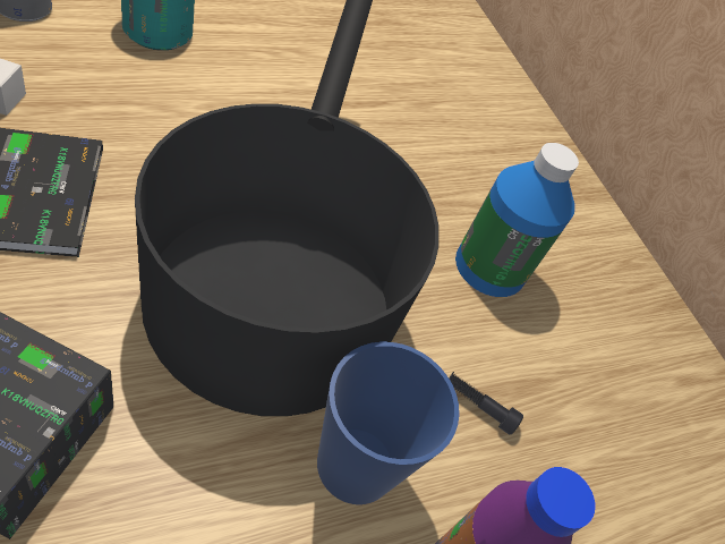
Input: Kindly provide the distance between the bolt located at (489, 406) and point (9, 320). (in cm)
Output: 33.3
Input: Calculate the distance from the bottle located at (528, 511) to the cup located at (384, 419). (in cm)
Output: 14.7
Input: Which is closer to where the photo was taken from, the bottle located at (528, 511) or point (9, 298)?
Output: bottle located at (528, 511)
